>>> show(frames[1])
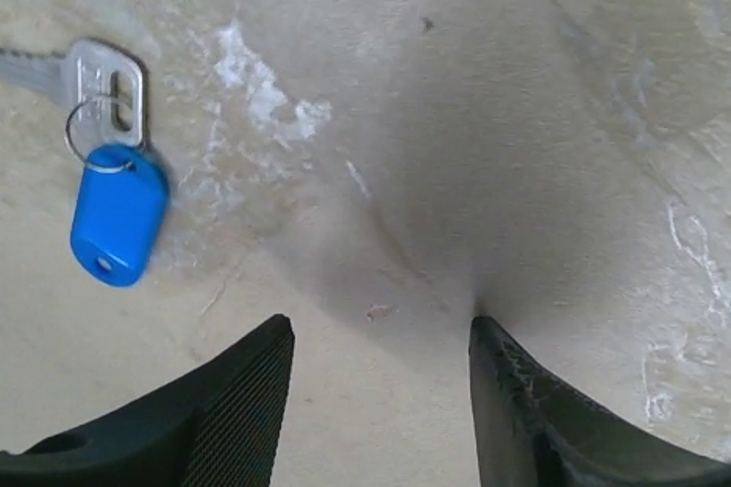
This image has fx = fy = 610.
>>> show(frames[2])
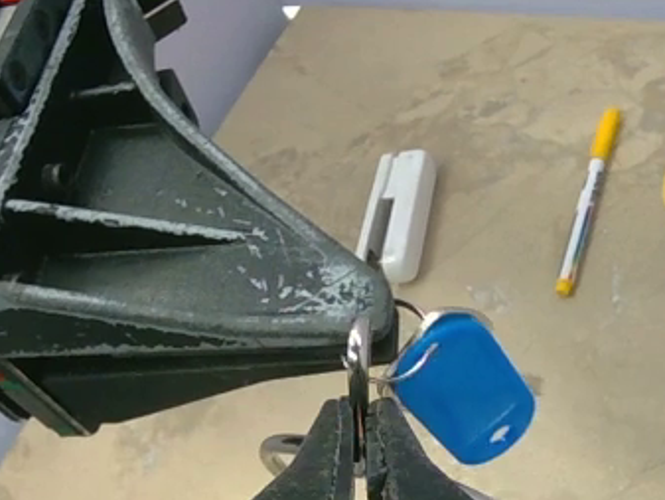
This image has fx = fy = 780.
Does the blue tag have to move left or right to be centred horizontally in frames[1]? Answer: Right
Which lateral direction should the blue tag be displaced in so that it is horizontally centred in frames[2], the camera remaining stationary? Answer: Left
